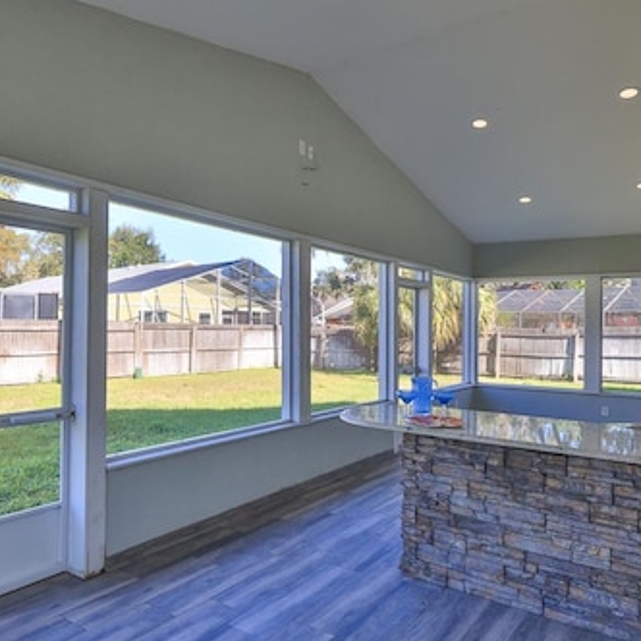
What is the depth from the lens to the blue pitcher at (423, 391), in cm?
328.7
